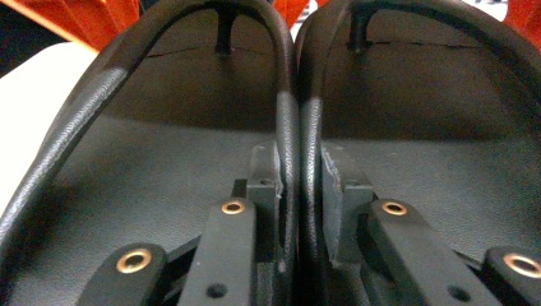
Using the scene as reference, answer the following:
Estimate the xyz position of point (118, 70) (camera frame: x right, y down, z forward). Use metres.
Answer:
(-0.050, -0.027, 0.090)

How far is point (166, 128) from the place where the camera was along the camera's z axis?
0.15 meters

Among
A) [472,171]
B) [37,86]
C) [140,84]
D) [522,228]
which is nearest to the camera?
[522,228]

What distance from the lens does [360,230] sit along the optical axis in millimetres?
73

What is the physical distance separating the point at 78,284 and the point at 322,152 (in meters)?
0.10

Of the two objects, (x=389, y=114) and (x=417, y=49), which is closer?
(x=389, y=114)

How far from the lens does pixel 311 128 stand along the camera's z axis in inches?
3.70

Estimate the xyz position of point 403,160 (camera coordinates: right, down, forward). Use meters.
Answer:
(0.063, 0.003, 0.130)

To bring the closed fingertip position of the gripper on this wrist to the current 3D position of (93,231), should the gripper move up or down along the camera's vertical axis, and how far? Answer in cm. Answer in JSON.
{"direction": "down", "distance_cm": 2.4}

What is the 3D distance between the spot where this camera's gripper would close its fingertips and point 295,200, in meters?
0.03

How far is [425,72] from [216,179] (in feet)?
0.48

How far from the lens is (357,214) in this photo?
0.242 ft

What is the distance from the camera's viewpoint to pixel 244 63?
0.18 meters

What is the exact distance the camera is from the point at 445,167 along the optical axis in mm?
126

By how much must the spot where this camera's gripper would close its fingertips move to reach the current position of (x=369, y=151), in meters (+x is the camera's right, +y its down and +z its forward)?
(0.040, -0.007, 0.024)

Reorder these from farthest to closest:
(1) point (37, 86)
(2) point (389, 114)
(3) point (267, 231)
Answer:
(1) point (37, 86), (2) point (389, 114), (3) point (267, 231)

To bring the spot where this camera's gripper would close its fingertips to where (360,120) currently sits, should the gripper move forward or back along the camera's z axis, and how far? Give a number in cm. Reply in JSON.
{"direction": "forward", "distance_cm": 4.0}

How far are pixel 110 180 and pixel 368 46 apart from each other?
0.18 metres

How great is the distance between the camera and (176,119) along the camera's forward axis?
0.16 meters

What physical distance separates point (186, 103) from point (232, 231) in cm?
12.0

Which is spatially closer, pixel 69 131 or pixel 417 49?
pixel 69 131

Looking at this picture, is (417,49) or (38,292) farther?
(417,49)

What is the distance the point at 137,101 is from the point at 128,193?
0.07 m

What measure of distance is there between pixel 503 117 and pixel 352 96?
0.08 meters

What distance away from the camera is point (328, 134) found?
147 mm

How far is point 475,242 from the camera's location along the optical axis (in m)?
0.10

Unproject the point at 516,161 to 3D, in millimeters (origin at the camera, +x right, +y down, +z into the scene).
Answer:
(113, 4, 126)
